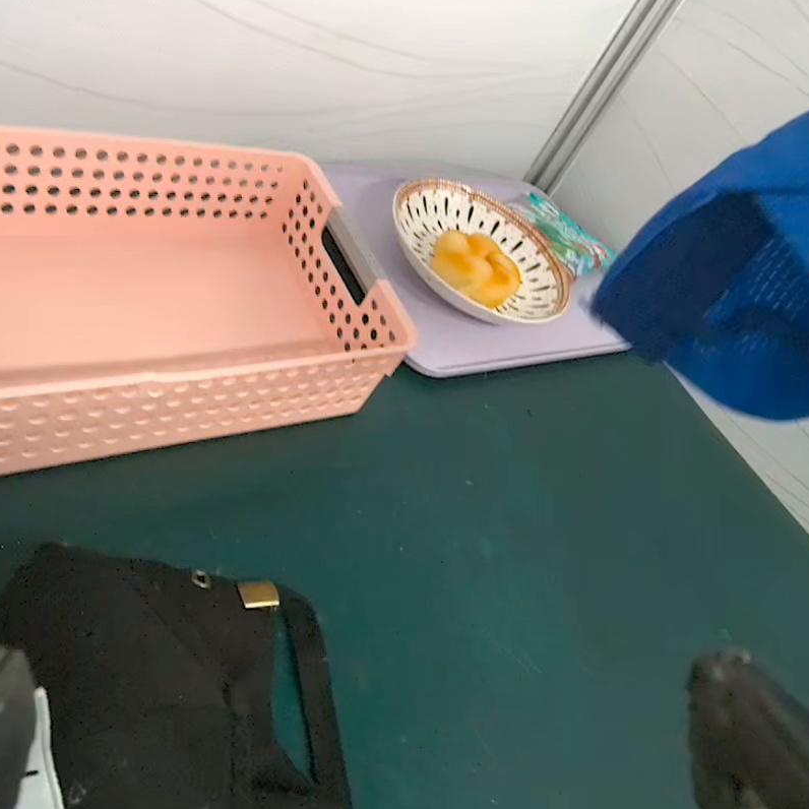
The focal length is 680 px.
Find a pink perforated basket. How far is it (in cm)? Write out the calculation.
Pixel: (132, 285)
Edges: (140, 138), (193, 441)
Span in the image = sqrt((193 - 140)^2 + (441 - 138)^2) = 308 px
Physical span: about 21.3 cm
Distance = focal length * physical span / span in the image = 680 * 21.3 / 308 = 47.0 cm
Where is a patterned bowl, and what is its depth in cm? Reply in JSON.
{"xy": [480, 251], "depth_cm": 67.3}
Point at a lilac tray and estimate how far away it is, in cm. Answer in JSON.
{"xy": [513, 348], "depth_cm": 64.1}
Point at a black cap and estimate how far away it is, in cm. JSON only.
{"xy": [152, 716], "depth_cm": 26.3}
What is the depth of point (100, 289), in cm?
48.7
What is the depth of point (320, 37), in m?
0.610
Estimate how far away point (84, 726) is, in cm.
25.1
